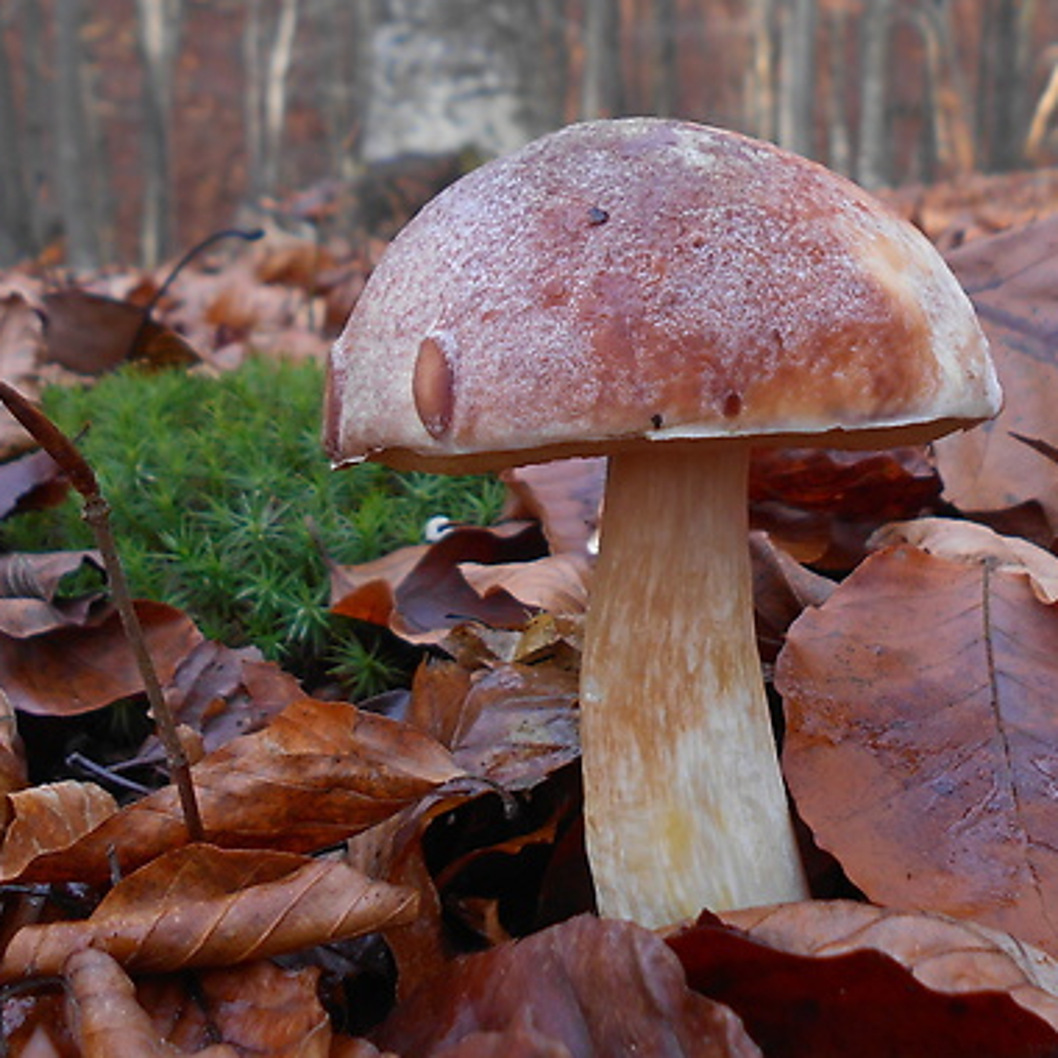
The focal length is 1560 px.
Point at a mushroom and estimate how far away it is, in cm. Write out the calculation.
Pixel: (675, 405)
Endpoints: (630, 121), (697, 911)
Span in pixels = sqrt((697 - 630)**2 + (911 - 121)**2) = 793 px
Real span ~ 10.6 cm
Depth = focal length * real span / span in pixels = 1560 * 10.6 / 793 = 20.9 cm
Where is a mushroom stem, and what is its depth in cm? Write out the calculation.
Pixel: (677, 697)
Endpoints: (666, 446), (689, 914)
Span in pixels = sqrt((689 - 666)**2 + (914 - 446)**2) = 469 px
Real span ~ 7.0 cm
Depth = focal length * real span / span in pixels = 1560 * 7.0 / 469 = 23.3 cm
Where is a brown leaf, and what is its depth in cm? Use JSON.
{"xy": [992, 755], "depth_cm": 22.7}
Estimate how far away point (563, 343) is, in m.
0.20
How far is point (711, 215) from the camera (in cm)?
20.3
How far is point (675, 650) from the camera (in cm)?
23.5
